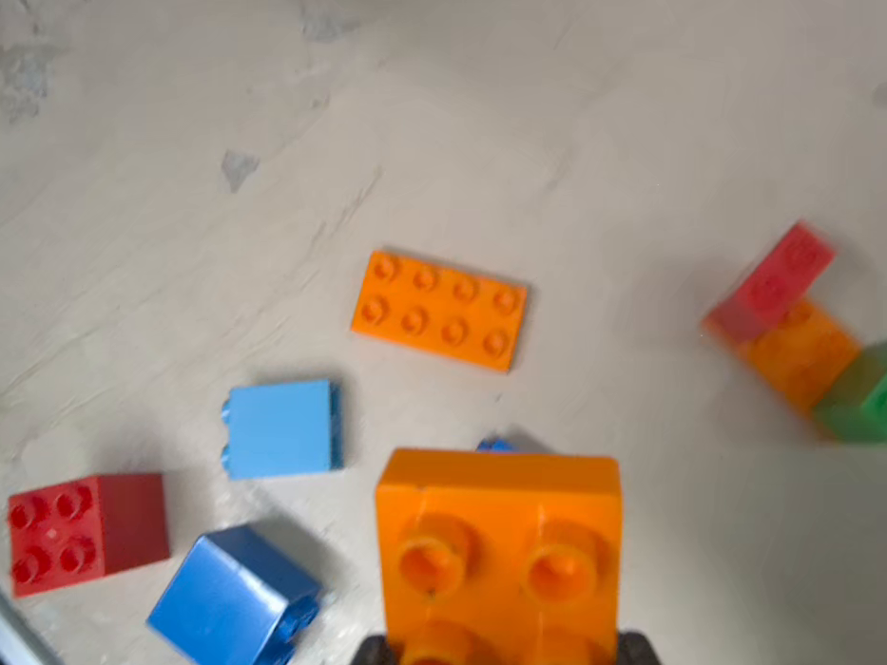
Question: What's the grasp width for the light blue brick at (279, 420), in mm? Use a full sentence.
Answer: The light blue brick at (279, 420) is roughly 42 mm across.

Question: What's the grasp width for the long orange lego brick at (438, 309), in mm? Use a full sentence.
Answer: The long orange lego brick at (438, 309) is roughly 32 mm across.

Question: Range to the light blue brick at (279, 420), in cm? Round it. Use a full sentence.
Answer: The light blue brick at (279, 420) has a depth from the camera of 24 cm.

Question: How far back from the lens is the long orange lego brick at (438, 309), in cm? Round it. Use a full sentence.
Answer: The camera is separated from the long orange lego brick at (438, 309) by 25 cm.

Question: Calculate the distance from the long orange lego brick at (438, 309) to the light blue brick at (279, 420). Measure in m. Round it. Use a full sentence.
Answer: A straight line from the long orange lego brick at (438, 309) to the light blue brick at (279, 420) would be 0.07 m long.

